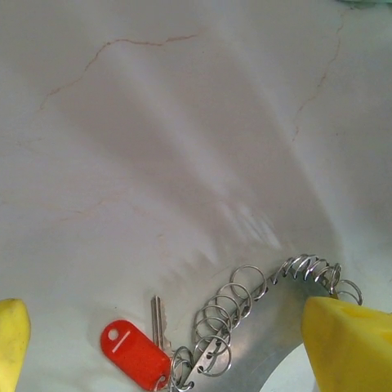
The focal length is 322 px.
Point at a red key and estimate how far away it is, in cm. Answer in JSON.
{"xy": [135, 355], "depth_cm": 18.2}
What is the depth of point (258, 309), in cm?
21.9
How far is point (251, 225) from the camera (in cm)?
22.7
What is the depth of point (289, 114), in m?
0.26
